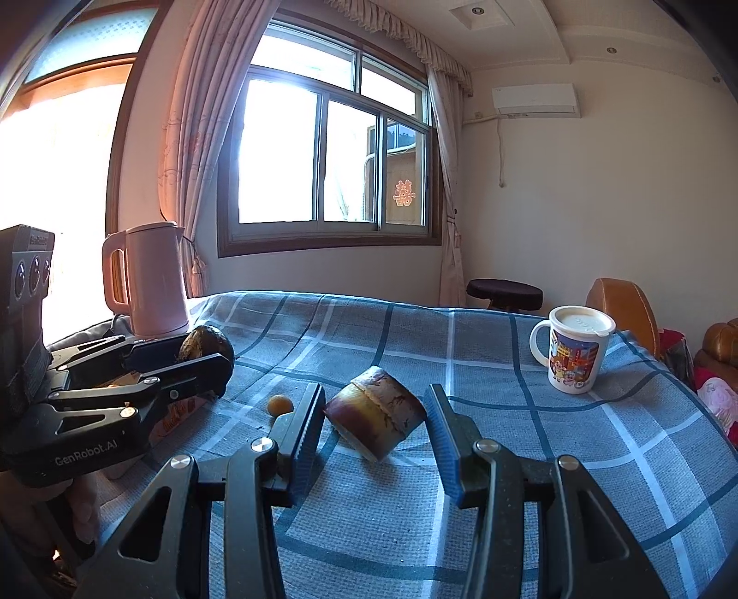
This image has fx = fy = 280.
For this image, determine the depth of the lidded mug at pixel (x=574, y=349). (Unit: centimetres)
28.2
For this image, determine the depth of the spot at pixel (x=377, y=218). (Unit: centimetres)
193.1
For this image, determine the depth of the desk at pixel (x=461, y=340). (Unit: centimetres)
42.1
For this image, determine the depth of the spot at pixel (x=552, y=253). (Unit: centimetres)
196.9
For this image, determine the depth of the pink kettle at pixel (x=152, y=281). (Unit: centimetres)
42.2
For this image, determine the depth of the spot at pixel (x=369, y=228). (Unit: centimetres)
190.8
